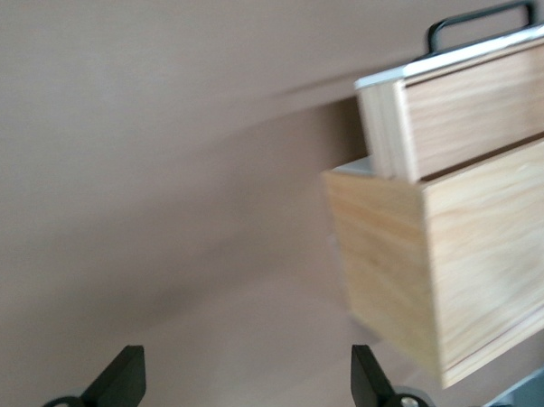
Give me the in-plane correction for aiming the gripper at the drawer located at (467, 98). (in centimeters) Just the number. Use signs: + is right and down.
[24.3, -18.4]

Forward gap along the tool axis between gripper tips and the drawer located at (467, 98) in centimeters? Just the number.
26.5

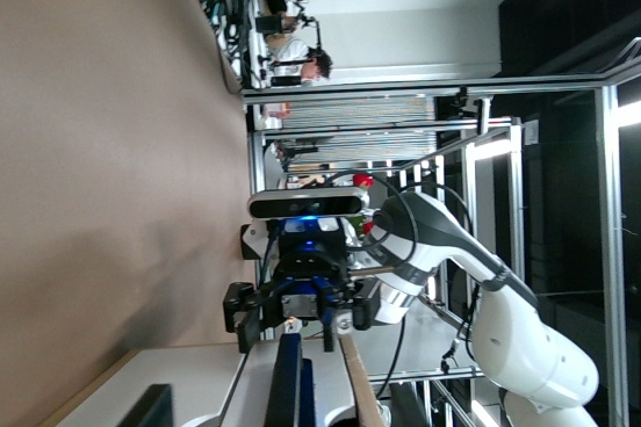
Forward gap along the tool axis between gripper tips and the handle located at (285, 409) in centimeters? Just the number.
3.2

